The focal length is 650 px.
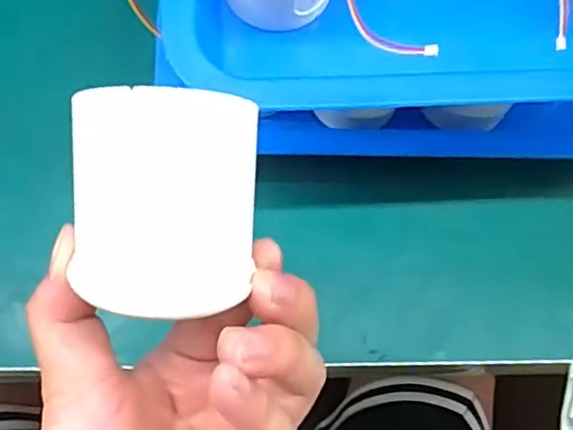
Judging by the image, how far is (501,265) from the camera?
34.9 centimetres

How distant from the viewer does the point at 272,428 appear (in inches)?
7.19

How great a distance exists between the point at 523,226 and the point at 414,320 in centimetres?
8.0

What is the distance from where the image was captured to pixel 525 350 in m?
0.326

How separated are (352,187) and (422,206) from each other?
0.130ft

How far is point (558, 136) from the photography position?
1.147ft

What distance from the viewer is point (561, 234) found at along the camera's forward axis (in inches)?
13.89

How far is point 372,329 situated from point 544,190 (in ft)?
0.403

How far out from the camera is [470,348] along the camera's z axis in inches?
12.95

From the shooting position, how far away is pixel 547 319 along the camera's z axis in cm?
33.6

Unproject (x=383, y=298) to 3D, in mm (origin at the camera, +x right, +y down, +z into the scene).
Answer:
(50, 45, 336)

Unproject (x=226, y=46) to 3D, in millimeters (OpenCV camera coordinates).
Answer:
(-27, -74, 299)

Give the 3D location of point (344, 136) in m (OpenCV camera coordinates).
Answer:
(0.030, -0.039, 0.348)

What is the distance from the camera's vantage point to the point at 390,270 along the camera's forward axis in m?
0.343

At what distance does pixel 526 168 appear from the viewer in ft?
1.183

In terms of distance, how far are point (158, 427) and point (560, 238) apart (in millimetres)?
242

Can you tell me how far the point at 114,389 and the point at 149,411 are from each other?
18mm
